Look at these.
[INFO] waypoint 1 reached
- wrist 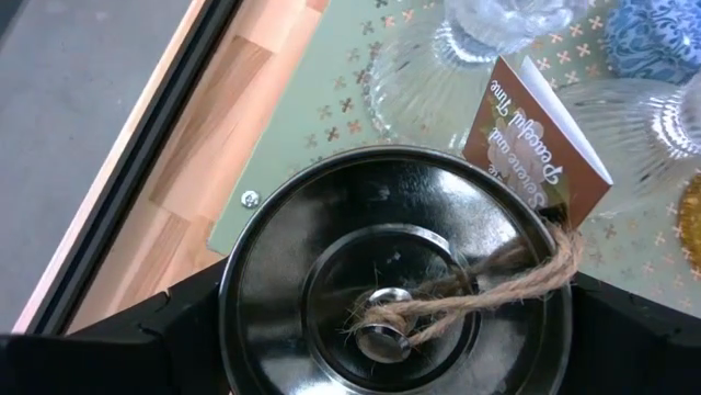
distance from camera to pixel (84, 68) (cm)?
107.3 cm

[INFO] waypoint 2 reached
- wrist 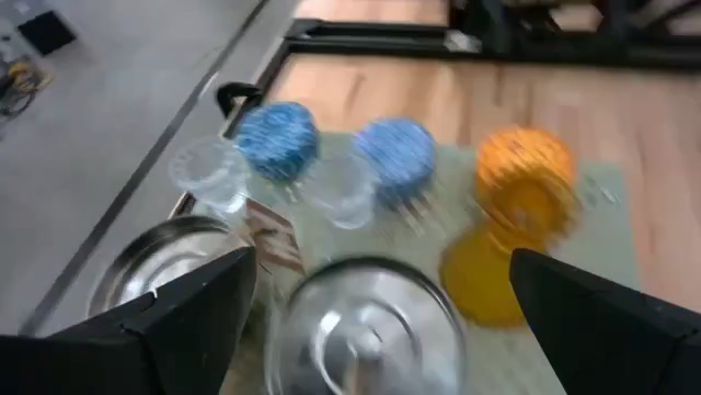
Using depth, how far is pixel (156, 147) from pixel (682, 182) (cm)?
191.6 cm

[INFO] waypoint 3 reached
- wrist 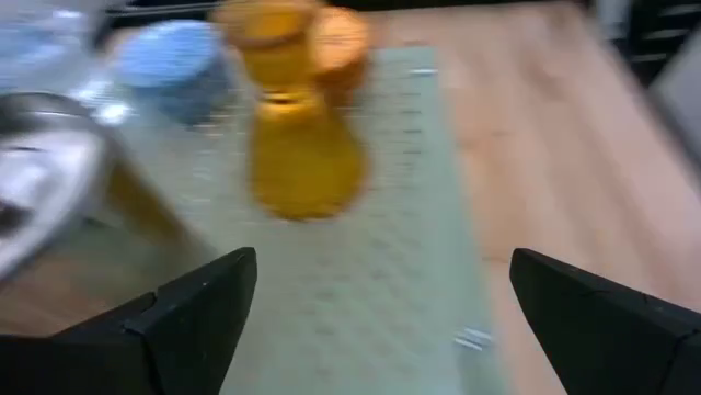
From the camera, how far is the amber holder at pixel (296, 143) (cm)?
16.1 cm

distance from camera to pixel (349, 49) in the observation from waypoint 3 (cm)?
19.2 cm

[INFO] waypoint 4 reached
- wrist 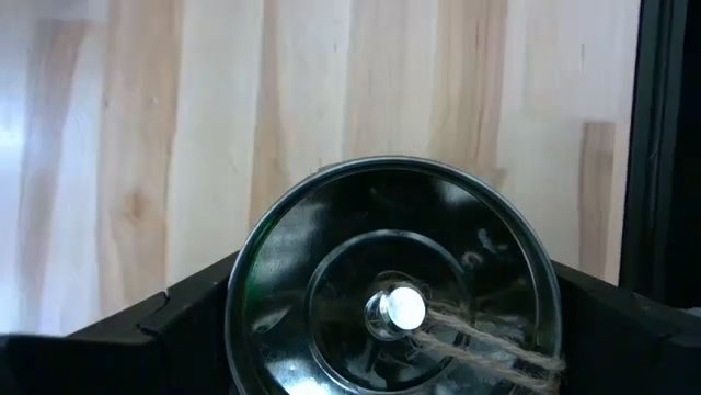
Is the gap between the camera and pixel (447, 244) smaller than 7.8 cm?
no

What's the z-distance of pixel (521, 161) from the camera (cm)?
20.7 cm

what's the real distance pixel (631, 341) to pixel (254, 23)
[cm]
21.9 cm

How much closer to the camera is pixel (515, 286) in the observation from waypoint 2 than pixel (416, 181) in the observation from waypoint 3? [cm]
9.7 cm

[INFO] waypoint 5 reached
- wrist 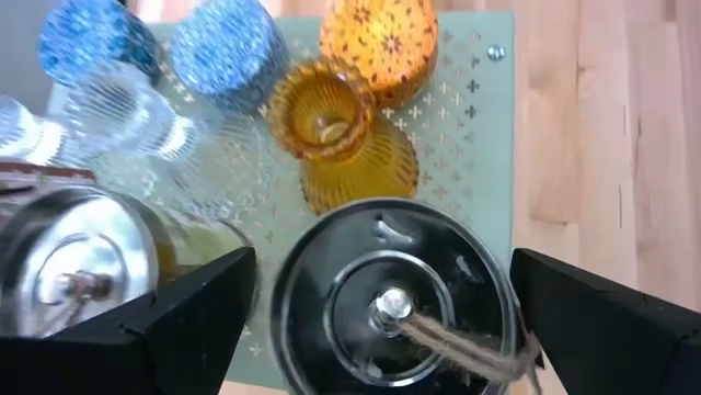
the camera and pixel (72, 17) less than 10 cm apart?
no

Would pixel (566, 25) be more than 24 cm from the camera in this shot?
yes

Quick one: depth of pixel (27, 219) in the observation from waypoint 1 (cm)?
102.1 cm

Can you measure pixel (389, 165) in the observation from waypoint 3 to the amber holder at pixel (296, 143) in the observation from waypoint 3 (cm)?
6.5 cm

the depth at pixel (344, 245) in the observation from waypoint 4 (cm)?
9.6 cm

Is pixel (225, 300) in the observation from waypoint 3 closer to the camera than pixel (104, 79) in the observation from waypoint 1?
yes

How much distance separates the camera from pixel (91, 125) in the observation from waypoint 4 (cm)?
20.1 cm

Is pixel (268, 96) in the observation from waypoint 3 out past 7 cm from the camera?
yes

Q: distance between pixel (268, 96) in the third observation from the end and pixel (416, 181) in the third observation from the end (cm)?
9.8 cm

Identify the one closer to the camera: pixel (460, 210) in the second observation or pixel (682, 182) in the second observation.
pixel (460, 210) in the second observation

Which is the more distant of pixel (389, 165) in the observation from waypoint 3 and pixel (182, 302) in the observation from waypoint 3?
pixel (389, 165) in the observation from waypoint 3

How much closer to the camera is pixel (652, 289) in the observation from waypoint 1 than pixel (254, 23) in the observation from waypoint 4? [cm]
2.9 cm

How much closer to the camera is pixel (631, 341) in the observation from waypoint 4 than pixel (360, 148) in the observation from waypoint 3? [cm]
13.3 cm

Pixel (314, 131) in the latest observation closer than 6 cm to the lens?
no

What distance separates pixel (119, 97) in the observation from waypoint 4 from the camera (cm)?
20.2 cm

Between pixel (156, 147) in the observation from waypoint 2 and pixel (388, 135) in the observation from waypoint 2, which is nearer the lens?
pixel (388, 135) in the observation from waypoint 2

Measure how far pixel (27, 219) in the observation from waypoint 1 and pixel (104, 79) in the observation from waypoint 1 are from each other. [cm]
46.7 cm

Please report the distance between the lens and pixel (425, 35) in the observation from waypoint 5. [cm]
17.3 cm

